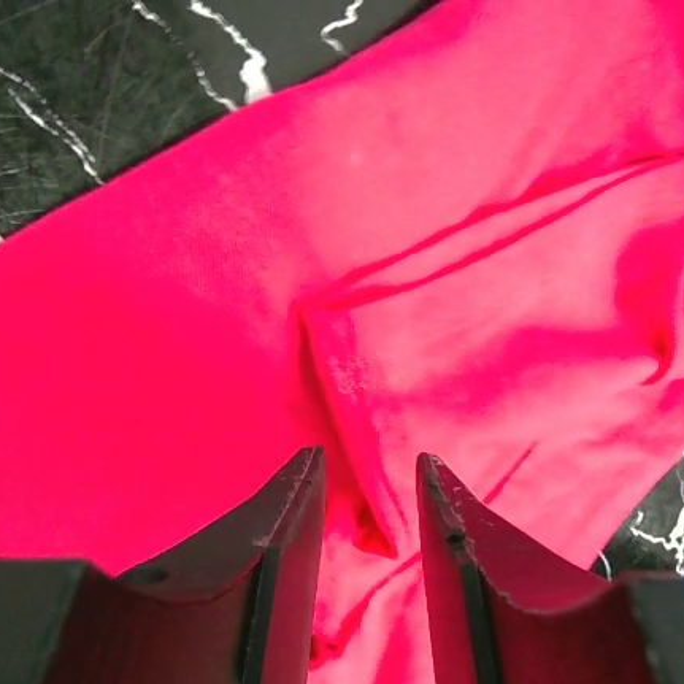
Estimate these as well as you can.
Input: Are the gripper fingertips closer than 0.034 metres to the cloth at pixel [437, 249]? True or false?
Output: false
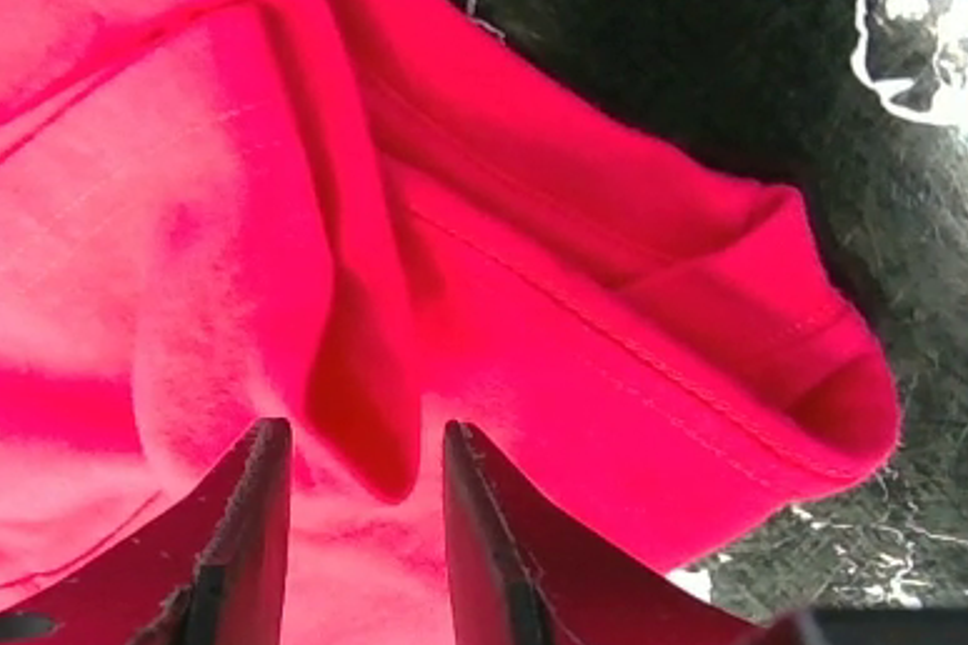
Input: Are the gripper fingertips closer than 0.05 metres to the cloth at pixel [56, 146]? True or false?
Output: false
